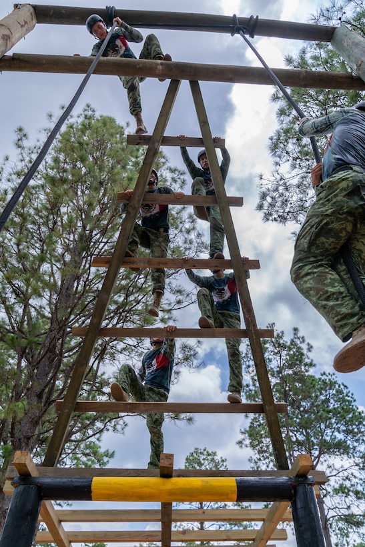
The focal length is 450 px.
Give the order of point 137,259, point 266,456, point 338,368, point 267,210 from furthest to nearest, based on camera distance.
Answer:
point 266,456 → point 267,210 → point 137,259 → point 338,368

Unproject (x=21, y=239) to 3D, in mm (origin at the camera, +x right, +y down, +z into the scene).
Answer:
(-2101, -447, 5793)

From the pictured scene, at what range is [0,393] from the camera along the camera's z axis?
5449 mm

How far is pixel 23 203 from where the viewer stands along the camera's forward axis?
259 inches

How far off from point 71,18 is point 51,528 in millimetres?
4493

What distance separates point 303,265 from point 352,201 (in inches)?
14.9

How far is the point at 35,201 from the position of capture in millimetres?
6664

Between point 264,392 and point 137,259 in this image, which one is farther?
point 137,259

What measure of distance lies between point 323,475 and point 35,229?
17.5ft

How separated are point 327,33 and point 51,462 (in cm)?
474

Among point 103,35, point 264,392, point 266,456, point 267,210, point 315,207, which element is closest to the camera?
point 315,207

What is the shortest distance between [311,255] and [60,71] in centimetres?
305

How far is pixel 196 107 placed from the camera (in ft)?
14.1

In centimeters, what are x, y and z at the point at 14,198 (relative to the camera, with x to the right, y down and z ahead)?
(-69, -31, 184)

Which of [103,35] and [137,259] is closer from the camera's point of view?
[137,259]

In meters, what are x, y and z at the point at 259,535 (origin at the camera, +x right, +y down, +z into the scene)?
(0.55, 1.89, 3.21)

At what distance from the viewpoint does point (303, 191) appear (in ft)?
26.0

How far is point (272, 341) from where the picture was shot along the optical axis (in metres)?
12.9

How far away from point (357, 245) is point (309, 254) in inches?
9.5

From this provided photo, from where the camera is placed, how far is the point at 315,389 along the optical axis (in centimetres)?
1198

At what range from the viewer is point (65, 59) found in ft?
13.0

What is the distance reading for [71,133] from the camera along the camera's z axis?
292 inches

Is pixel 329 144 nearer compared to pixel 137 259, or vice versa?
pixel 329 144
